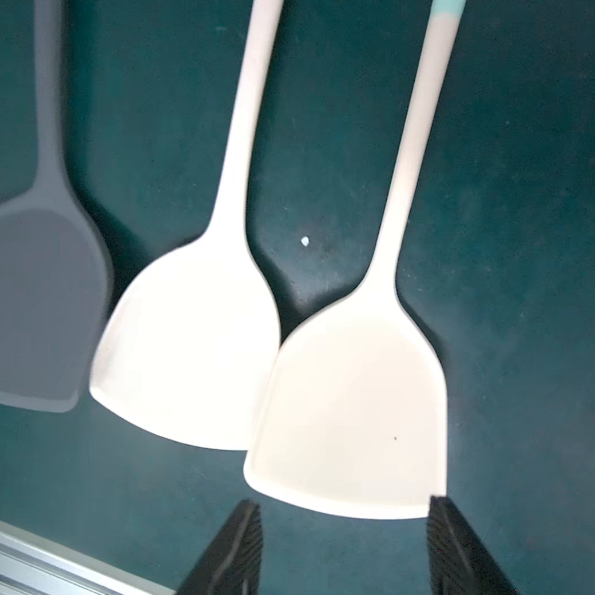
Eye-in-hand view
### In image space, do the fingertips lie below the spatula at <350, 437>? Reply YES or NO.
YES

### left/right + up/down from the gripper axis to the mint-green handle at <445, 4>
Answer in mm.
right by 42 millimeters / up by 119 millimeters

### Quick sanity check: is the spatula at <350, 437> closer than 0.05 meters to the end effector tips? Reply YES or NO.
NO

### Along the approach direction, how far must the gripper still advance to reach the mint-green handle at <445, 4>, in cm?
around 12.9 centimeters

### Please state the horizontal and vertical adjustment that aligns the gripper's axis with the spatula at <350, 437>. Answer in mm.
right by 5 millimeters / down by 54 millimeters

